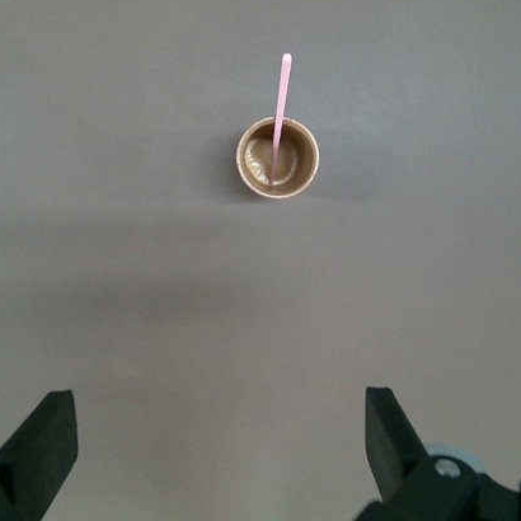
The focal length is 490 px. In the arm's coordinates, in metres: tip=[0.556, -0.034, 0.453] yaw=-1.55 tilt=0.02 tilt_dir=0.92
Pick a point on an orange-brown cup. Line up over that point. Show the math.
Orange-brown cup: pixel (296, 158)
Spot straight below the gripper: (248, 229)
Offset right in the picture ≈ 0.059 m
Offset up in the picture ≈ 0.087 m
Picture right, in the arm's axes = (cos(yaw), sin(yaw)) = (cos(-1.55), sin(-1.55)) = (0.021, -1.000)
Picture up, in the arm's axes = (-sin(yaw), cos(yaw)) = (1.000, 0.021)
Move = offset right × picture right + offset up × picture up = 0.059 × (0.021, -1.000) + 0.087 × (1.000, 0.021) = (0.088, -0.057) m
Target = tip + move = (0.556, -0.034) + (0.088, -0.057) = (0.644, -0.091) m
Length of the move = √(0.088² + (-0.057)²) = 0.105 m
Lined up to begin with (within 0.02 m)? 0.105 ≥ 0.02, so no
